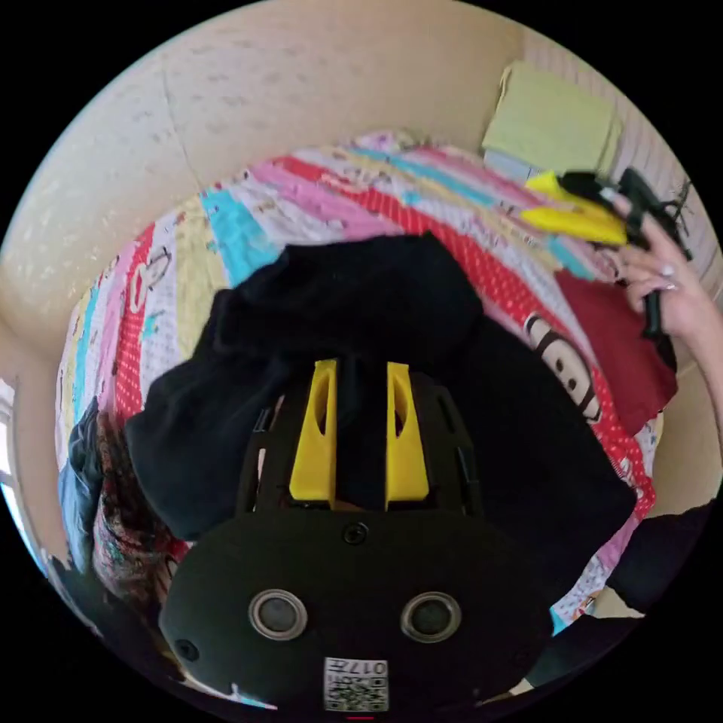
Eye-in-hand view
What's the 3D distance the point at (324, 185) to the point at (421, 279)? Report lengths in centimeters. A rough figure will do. ~52 centimeters
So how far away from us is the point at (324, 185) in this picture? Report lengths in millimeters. The camera is 483 millimeters from the point at (324, 185).
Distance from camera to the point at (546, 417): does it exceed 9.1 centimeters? yes
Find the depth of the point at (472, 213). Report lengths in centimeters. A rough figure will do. 40 centimeters, roughly.
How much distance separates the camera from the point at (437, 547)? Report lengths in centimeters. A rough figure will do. It's about 4 centimeters away.
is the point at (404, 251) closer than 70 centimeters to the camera yes
